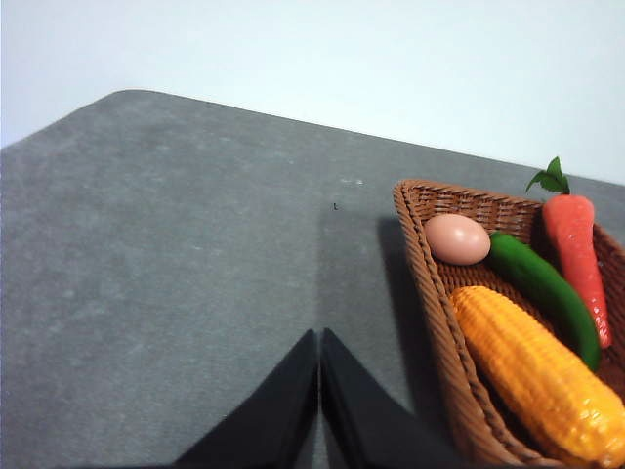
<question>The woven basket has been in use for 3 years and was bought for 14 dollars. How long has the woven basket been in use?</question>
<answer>3 years</answer>
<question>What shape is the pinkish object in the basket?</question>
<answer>Rounded, like an egg</answer>
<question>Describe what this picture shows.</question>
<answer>A brown woven basket holding several vegetable-like items and an egg-shaped object sits at the right side of a plain tabletop, with a dark blurry shape at the bottom edge.</answer>
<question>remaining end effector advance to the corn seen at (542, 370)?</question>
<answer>Around 9.5 cm</answer>
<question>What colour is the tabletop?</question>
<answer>The tabletop is dark grey.</answer>
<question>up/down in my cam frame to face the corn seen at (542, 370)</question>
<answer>Down</answer>
